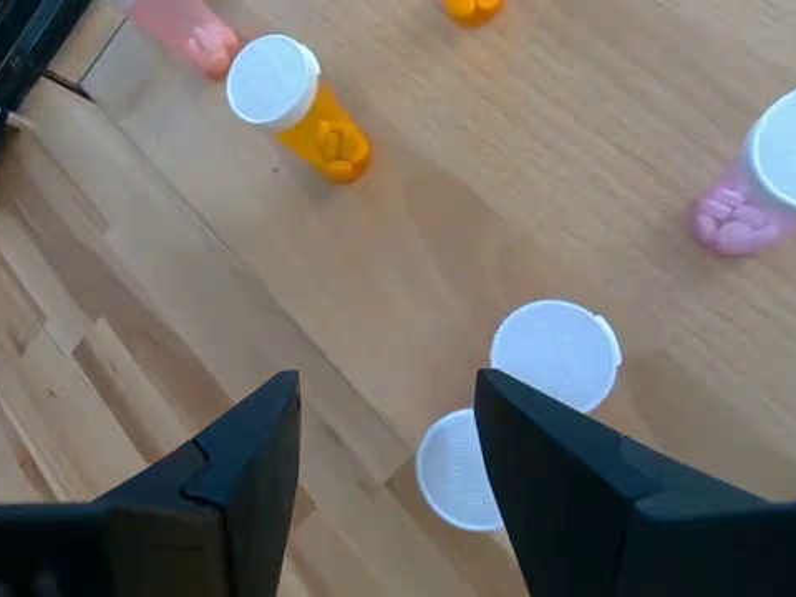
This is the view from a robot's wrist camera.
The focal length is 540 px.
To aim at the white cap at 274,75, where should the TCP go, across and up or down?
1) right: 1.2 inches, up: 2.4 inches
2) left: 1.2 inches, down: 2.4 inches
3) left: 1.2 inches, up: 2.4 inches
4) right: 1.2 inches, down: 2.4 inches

3

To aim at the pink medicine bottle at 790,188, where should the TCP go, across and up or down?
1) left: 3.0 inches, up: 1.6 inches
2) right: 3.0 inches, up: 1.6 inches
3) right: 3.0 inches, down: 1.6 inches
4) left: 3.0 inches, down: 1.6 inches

2

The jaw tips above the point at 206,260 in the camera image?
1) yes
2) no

2

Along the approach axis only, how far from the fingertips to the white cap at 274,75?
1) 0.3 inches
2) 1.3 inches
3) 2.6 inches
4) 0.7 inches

3

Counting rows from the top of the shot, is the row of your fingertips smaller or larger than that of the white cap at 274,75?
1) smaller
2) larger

2

